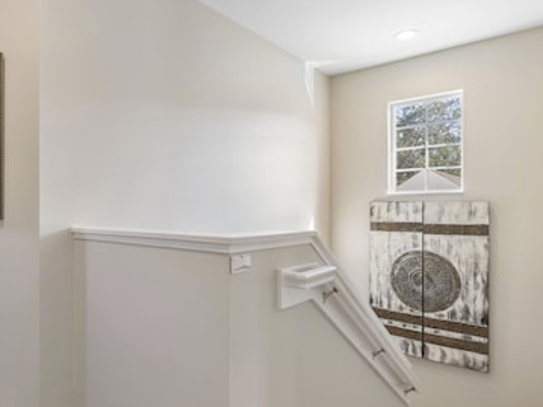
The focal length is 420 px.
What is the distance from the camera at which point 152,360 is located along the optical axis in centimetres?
161

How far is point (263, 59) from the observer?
3.69 meters

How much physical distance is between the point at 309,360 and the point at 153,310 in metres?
0.75

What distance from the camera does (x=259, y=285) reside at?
1540mm

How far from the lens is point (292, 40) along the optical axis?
3.76 meters

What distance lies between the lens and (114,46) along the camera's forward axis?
2265 mm

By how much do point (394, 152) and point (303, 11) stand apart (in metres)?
1.79

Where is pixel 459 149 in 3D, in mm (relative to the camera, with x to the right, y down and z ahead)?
(1612, -479, 4089)

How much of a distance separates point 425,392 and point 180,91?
3.42 metres

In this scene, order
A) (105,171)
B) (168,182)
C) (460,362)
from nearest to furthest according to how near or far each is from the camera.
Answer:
1. (105,171)
2. (168,182)
3. (460,362)

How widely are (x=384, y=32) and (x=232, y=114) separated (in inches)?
56.7

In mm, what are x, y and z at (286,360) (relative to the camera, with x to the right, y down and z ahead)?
(47, 640, 1710)

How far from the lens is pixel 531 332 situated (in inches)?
145

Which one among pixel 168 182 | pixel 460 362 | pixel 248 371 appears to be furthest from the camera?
pixel 460 362

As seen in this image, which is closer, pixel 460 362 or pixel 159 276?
pixel 159 276

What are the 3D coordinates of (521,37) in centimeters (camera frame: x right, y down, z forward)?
(195, -134, 381)

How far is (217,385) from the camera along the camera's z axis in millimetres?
1407

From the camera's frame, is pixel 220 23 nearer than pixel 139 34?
No

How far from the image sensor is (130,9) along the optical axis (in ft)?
7.84

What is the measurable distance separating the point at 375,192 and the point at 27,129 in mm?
3417

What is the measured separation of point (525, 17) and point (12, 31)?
11.7 feet

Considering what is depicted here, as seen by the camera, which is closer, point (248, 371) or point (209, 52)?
point (248, 371)

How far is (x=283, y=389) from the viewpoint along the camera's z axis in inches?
66.6
